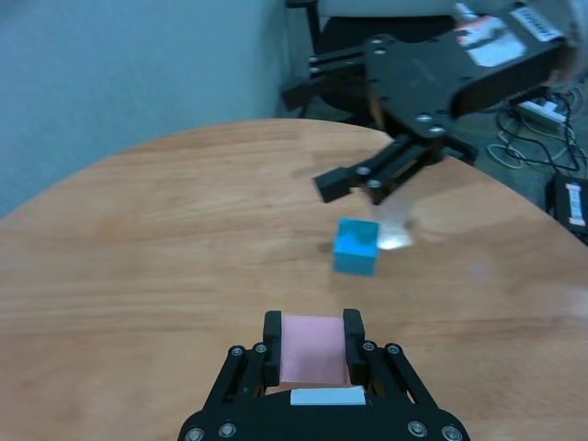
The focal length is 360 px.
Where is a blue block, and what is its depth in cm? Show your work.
Location: (356, 241)
Endpoints: (352, 273), (361, 220)
Size in pixels = sqrt((361 - 352)^2 + (273 - 220)^2) = 54 px
Real size ≈ 4.0 cm
Depth = focal length * real size / size in pixels = 360 * 4.0 / 54 = 26.7 cm
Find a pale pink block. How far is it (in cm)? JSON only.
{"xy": [313, 340], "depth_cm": 16.6}
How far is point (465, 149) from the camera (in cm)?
125.5
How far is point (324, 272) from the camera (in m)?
0.281
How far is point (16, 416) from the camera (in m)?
0.243
